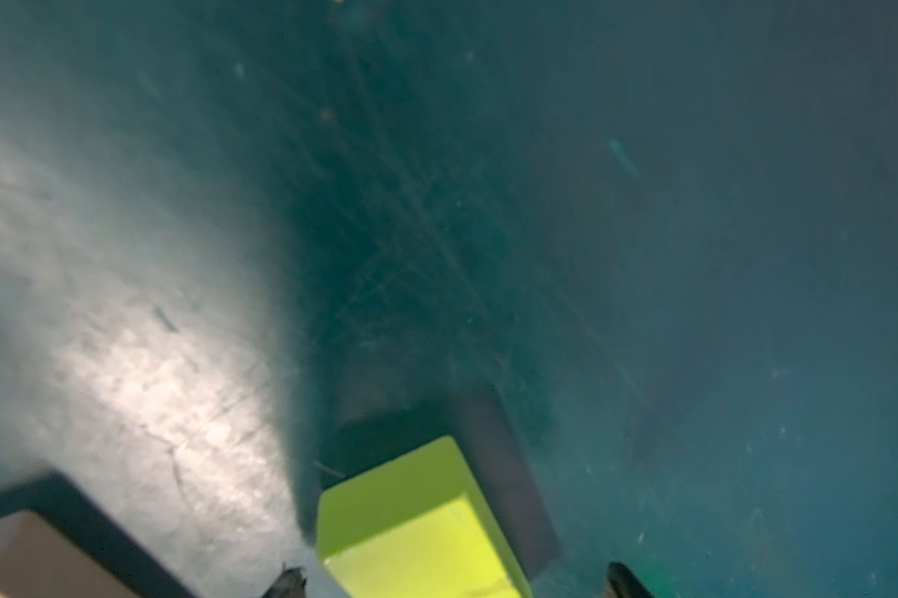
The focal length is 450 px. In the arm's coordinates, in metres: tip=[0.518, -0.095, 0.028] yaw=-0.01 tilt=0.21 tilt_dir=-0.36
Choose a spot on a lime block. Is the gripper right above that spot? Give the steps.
Lime block: pixel (429, 564)
Spot straight below the gripper: (457, 555)
Error right in the image ~ -0.006 m
Error up in the image ~ 0.011 m
Image right, in the arm's axes = (cos(yaw), sin(yaw)) = (cos(-0.01), sin(-0.01)) = (1.000, -0.010)
Image up, in the arm's axes = (-sin(yaw), cos(yaw)) = (0.010, 1.000)
Move = error right * image right + error up * image up = -0.006 * (1.000, -0.010) + 0.011 * (0.010, 1.000) = (-0.006, 0.011) m
New position = tip + move = (0.518, -0.095) + (-0.006, 0.011) = (0.512, -0.084) m
Distance to move = sqrt((-0.006)**2 + 0.011**2) = 0.013 m
Lined up (within 0.02 m)? 0.013 < 0.02, so yes
